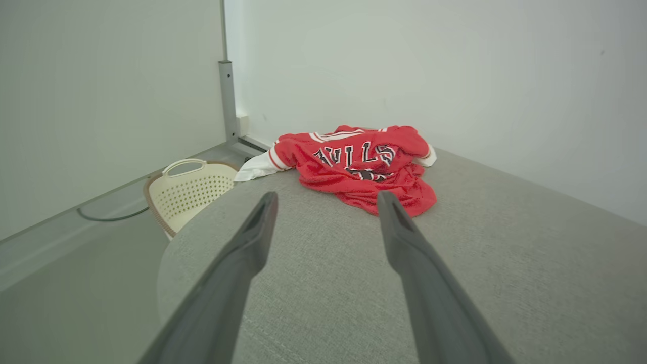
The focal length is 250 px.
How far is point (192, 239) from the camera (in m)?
0.30
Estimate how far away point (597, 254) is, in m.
0.28
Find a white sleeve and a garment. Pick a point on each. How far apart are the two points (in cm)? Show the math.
White sleeve: at (425, 161), depth ≈ 42.1 cm
Garment: at (356, 162), depth ≈ 35.6 cm
Gap in the image plane ≈ 12.9 cm
Depth gap = 42.1 - 35.6 = 6.5 cm
Total distance = √(gap in the image plane² + depth gap²) = √(12.9² + 6.5²) = 14.4 cm
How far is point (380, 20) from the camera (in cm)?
62.7
